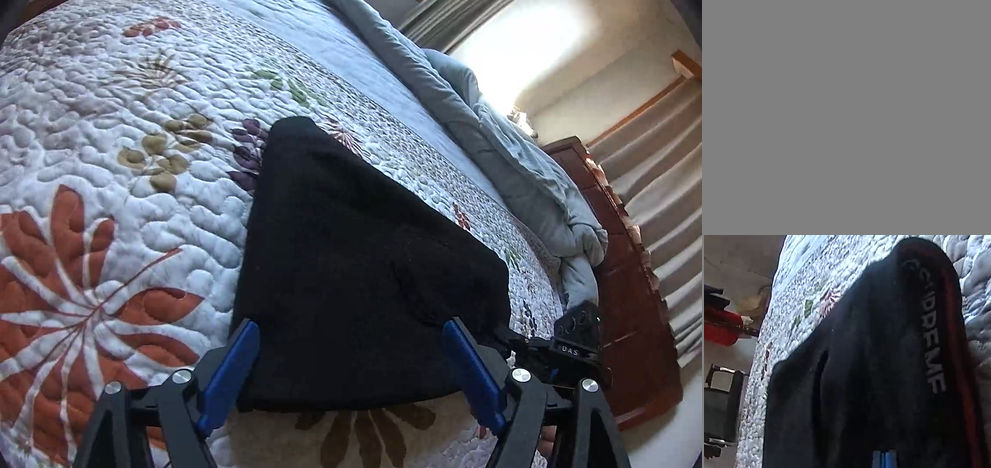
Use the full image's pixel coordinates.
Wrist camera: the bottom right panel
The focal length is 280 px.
Operator: Distance of the black chair at (706, 413) from the lens? [m] No need to be exact.
Robot: 2.0
Operator: Is the point at (987, 406) less than 0.2 m from the camera? Answer yes or no.
Robot: yes
Operator: distance camera the point at (768, 256)
[m] No need to be exact.
Robot: 2.5
Operator: which of the point at (973, 423) and the point at (723, 342) does the camera see from farther away
Robot: point at (723, 342)
Operator: What's the as-the-crow-flies distance from the point at (987, 406) to the black chair at (706, 413)? [m] No need to be exact.
Robot: 2.3
Operator: How far is the point at (944, 390) from the point at (723, 342)? [m] No need to be exact.
Robot: 2.4
Operator: Is it more than 0.33 m from the camera to the point at (831, 277)? Answer yes or no.
Robot: yes
